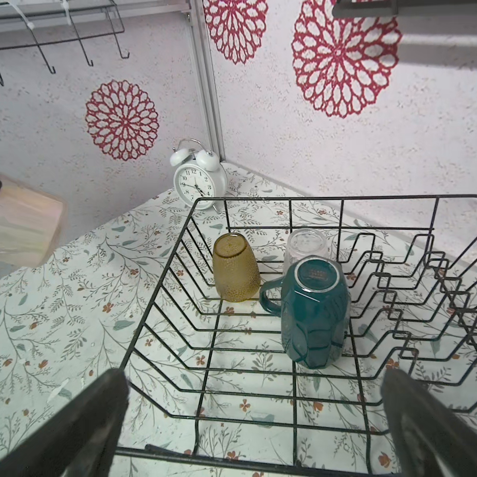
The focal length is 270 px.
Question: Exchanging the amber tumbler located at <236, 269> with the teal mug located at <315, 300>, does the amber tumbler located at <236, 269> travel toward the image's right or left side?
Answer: right

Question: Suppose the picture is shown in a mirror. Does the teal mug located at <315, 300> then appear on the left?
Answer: yes

